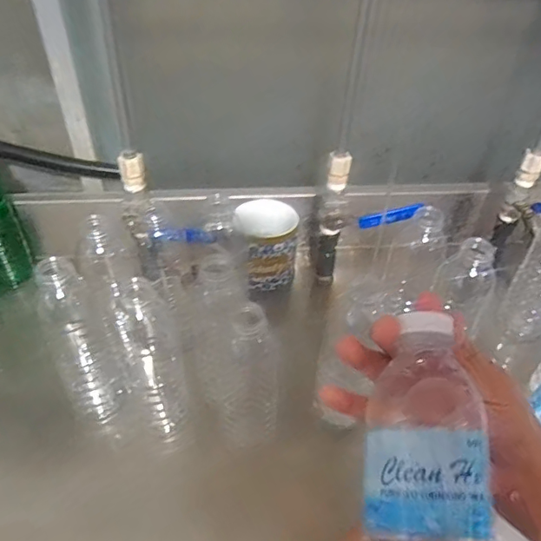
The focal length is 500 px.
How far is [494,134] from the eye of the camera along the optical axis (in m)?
0.83

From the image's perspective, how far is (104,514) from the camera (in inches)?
23.37

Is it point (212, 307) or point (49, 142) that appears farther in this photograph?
point (49, 142)

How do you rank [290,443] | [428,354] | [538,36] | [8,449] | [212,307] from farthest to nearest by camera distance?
[538,36], [8,449], [290,443], [212,307], [428,354]

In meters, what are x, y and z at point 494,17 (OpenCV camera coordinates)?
(0.373, -0.421, 0.839)

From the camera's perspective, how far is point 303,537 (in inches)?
19.17

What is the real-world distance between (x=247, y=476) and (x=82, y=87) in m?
0.54

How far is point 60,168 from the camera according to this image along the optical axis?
757 millimetres

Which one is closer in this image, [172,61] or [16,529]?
[16,529]

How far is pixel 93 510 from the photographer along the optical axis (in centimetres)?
59.2

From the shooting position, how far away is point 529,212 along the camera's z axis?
0.65m

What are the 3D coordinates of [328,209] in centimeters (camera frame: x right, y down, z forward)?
(7.3, -7.7, 63.4)

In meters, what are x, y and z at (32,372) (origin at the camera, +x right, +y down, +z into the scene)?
(-0.307, 0.132, 0.648)

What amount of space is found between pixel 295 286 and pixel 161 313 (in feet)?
0.90

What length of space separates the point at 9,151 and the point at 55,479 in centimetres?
45.1

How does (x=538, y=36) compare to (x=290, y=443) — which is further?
(x=538, y=36)

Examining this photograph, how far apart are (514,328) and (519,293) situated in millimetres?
46

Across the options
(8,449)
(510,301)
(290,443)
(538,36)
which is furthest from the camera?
(538,36)

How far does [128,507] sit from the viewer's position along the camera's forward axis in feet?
2.00

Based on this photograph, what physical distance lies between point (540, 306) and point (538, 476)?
1.289 ft

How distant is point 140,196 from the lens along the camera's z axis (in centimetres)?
60.7

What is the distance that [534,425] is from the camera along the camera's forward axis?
0.979 ft

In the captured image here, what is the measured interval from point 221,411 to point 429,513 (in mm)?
335
